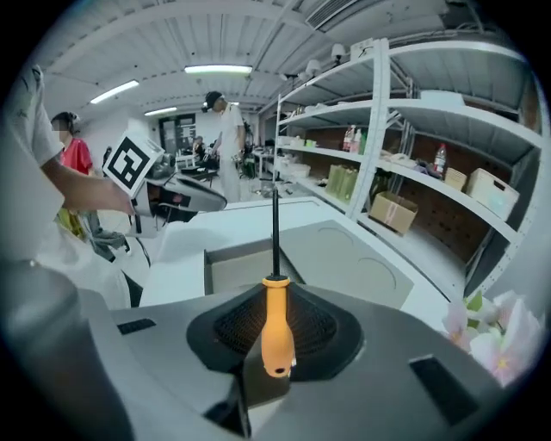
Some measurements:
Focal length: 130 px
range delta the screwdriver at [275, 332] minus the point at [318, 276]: -86 mm
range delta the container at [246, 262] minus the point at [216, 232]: -84 mm
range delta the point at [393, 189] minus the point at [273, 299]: 929 mm
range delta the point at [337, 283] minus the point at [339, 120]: -1053 mm
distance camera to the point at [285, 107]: 1962 mm
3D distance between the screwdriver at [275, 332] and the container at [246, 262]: 159 mm
